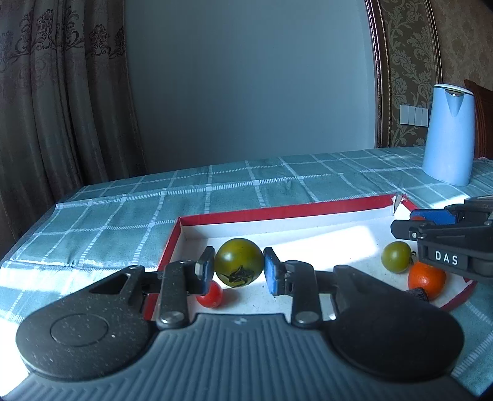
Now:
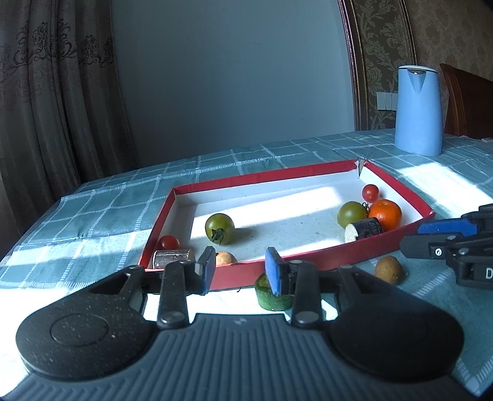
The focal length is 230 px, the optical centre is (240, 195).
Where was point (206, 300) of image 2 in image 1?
hidden
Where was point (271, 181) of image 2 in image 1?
[298, 216]
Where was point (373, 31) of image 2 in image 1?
[400, 40]
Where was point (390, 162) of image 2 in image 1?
[422, 193]
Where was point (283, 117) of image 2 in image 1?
[301, 124]
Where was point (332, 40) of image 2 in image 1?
[357, 46]
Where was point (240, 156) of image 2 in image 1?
[257, 172]
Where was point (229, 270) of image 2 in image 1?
hidden
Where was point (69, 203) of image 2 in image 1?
[64, 212]
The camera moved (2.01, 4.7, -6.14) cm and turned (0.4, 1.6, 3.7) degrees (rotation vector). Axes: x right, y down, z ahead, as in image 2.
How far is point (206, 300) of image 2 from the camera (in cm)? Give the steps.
Same point in image 1: hidden, so can't triangulate
Depth by eye: about 18.5 cm
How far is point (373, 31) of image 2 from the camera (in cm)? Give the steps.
Same point in image 1: (400, 40)
Lens distortion: too large to triangulate
Depth by eye: about 74.8 cm
